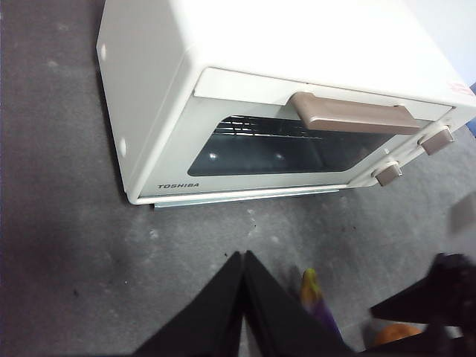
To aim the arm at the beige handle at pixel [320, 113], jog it 5.2 centimeters to the right and 3.2 centimeters up.
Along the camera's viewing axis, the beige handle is 23.3 centimeters out.
